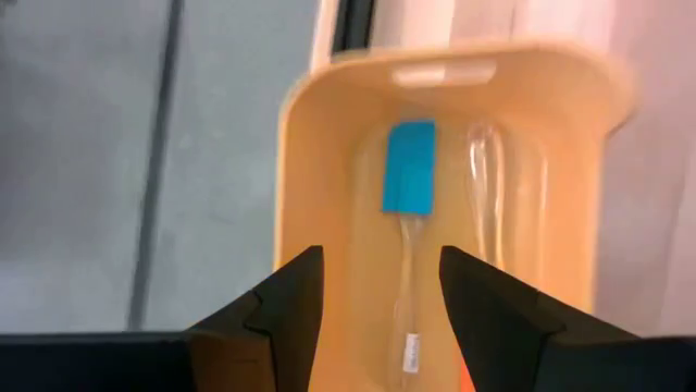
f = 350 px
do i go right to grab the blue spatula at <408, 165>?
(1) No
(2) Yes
2
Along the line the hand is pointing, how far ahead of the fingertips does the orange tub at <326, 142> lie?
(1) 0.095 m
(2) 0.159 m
1
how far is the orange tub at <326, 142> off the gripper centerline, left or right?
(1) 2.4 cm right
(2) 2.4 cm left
2
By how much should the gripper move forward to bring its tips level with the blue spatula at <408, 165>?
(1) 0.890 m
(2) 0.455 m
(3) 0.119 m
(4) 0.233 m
3
